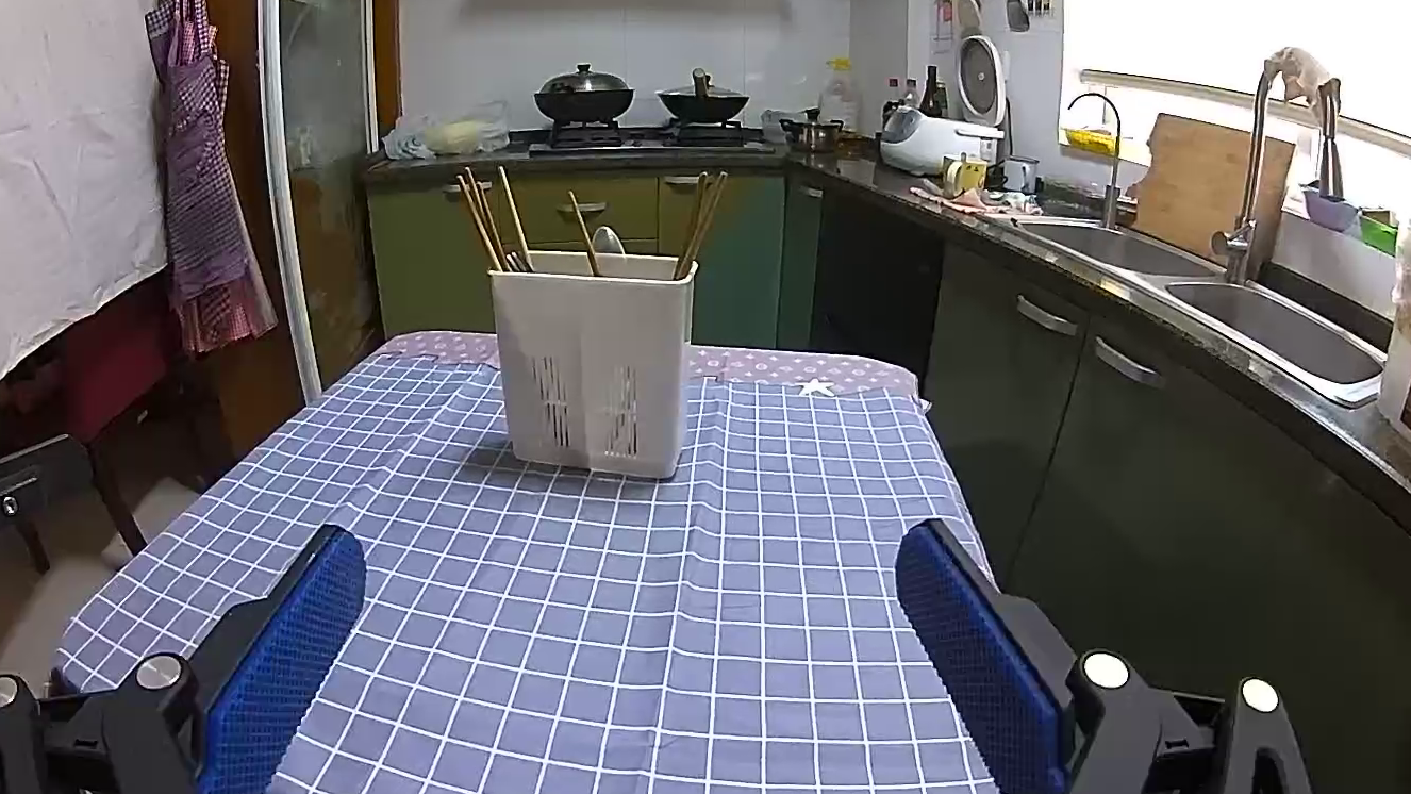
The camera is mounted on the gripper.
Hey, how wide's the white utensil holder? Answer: Looks like 13.8 centimeters.
